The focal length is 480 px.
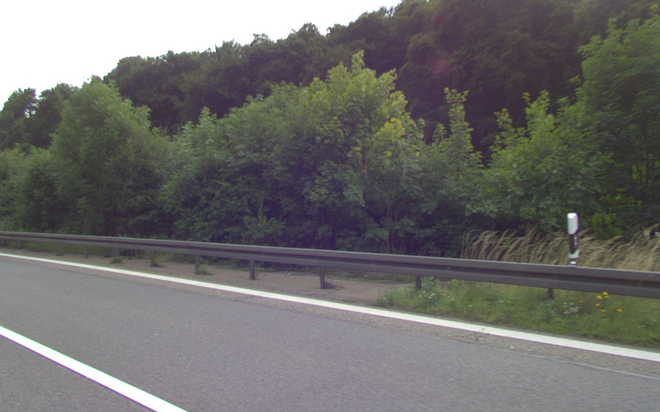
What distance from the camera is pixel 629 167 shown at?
1270cm

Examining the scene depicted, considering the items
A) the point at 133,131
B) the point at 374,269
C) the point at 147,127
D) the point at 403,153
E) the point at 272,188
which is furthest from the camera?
the point at 147,127

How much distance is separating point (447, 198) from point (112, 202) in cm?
1176

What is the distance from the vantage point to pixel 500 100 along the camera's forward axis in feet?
195

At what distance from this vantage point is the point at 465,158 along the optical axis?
13415 mm

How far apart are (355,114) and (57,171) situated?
1425 centimetres

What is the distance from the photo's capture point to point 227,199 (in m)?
14.8

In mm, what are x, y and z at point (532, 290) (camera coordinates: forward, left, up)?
(7009, -2891, -1165)

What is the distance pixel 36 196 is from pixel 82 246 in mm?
8296

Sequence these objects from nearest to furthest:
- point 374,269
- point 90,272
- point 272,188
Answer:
point 374,269 < point 90,272 < point 272,188

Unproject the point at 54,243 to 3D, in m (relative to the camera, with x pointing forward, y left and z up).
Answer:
(15.97, 9.53, -1.27)

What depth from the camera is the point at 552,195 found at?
1214 centimetres

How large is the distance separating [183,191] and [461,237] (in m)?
8.75

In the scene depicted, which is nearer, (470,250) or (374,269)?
(374,269)

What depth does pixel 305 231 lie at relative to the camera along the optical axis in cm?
1371

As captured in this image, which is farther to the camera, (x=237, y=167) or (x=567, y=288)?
(x=237, y=167)

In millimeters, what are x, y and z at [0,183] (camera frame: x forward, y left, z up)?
(25084, 18036, 1212)

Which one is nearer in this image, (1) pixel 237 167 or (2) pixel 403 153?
(2) pixel 403 153

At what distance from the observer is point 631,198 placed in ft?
42.0

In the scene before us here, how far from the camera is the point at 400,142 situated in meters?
13.1

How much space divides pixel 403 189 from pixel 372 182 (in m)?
0.87

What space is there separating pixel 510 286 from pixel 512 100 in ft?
170

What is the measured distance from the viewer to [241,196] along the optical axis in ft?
47.9
